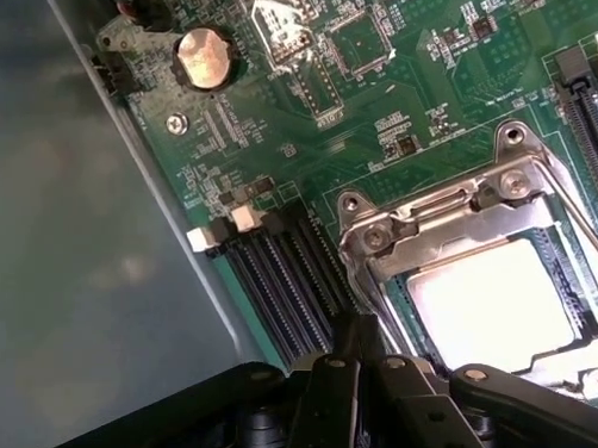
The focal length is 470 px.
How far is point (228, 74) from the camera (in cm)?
15.7
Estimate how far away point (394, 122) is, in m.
0.150
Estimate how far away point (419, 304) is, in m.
0.155
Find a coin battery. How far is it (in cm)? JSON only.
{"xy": [203, 56], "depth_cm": 15.8}
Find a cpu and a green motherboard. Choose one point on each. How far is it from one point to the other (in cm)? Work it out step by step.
Cpu: at (492, 303), depth ≈ 14.8 cm
Green motherboard: at (334, 70), depth ≈ 15.1 cm
Gap across the image ≈ 9.0 cm
Depth gap = 15.1 - 14.8 = 0.3 cm
Total distance = sqrt(gap across the image^2 + depth gap^2) = sqrt(9.0^2 + 0.3^2) = 9.0 cm
